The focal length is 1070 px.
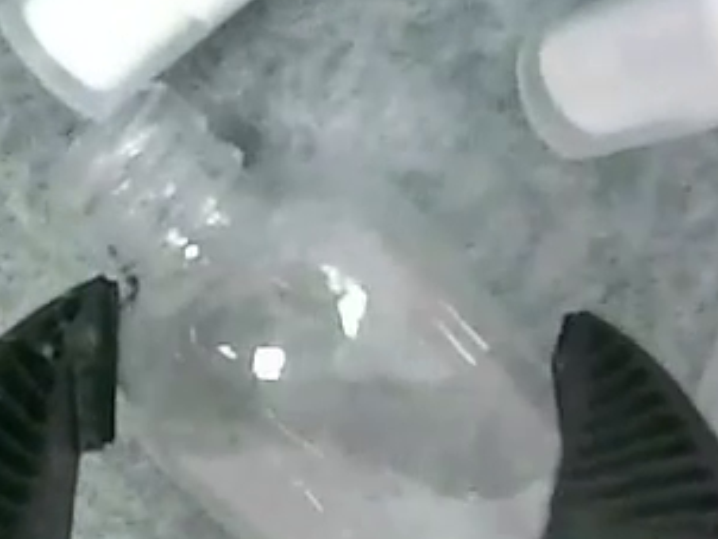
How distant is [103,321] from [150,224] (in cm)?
1.2

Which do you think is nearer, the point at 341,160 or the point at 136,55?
the point at 136,55

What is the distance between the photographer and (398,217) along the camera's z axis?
138mm

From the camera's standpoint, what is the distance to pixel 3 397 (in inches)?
4.25

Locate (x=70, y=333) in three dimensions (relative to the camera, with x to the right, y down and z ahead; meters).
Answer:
(-0.032, 0.007, 0.118)

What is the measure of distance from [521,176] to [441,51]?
21mm

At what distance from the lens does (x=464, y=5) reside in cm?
12.9

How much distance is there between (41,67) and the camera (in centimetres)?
11.2

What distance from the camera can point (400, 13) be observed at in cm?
12.8

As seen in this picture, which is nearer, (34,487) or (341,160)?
(34,487)

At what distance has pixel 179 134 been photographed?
0.12 meters

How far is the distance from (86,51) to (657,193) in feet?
0.26

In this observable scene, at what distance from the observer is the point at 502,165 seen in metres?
0.14

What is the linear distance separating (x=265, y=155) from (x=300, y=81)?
11mm

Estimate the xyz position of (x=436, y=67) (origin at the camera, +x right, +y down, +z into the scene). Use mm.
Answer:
(10, -25, 132)

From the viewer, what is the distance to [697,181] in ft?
0.47

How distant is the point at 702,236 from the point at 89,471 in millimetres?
89

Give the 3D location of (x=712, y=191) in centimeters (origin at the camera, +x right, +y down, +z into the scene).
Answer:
(4.6, -1.1, 14.6)

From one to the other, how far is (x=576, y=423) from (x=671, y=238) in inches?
1.78

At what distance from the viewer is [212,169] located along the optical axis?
0.12 meters
